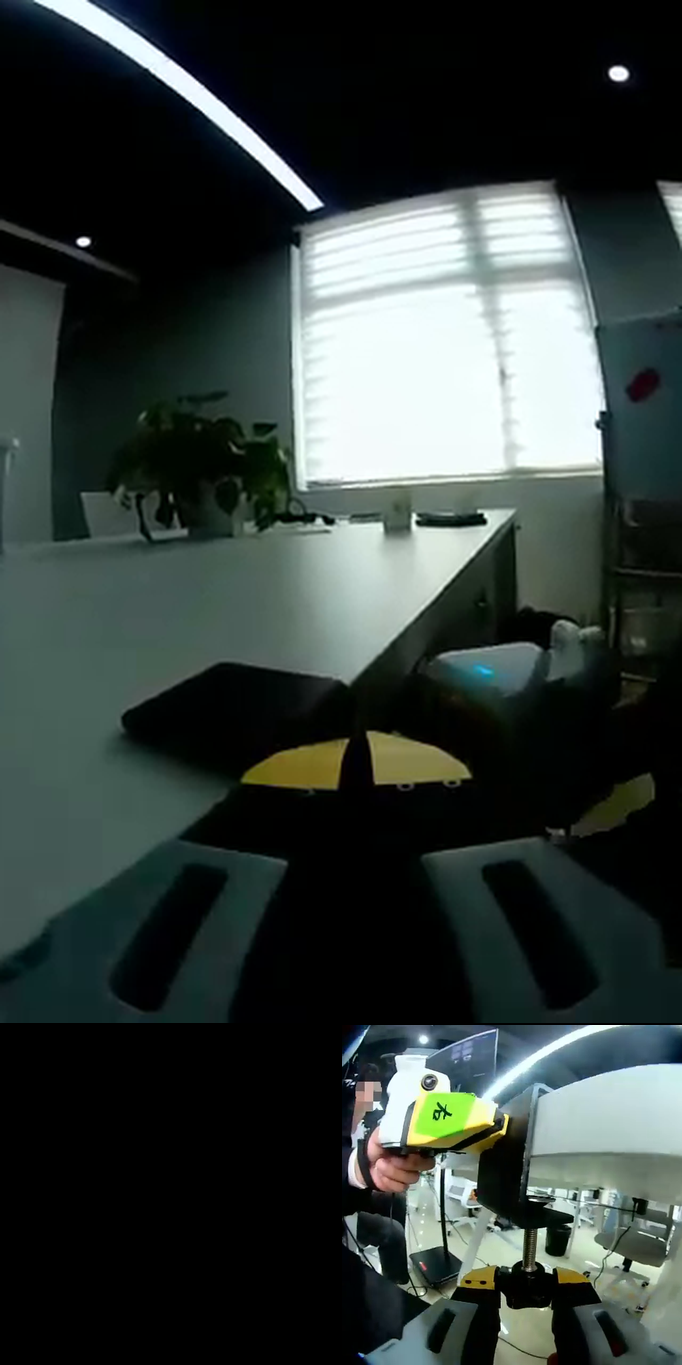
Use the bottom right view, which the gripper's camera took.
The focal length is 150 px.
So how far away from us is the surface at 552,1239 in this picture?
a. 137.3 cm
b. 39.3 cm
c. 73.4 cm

a

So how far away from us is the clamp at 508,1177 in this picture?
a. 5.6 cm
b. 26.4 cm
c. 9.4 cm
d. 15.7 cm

a

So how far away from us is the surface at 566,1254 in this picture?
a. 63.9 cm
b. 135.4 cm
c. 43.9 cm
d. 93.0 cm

b

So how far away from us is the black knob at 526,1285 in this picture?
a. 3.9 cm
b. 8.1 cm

b

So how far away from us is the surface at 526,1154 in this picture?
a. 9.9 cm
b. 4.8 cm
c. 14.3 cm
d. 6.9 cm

b

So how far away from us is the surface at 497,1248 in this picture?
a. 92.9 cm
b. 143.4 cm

b

